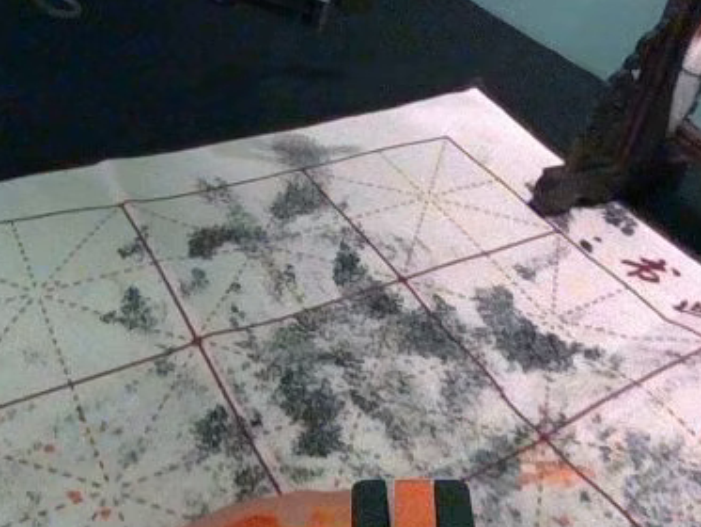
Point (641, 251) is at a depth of 374 millimetres.
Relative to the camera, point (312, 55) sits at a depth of 511 millimetres.
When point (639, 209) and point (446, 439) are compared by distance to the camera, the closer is point (446, 439).
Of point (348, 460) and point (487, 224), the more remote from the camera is point (487, 224).
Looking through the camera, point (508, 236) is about 375 millimetres away.
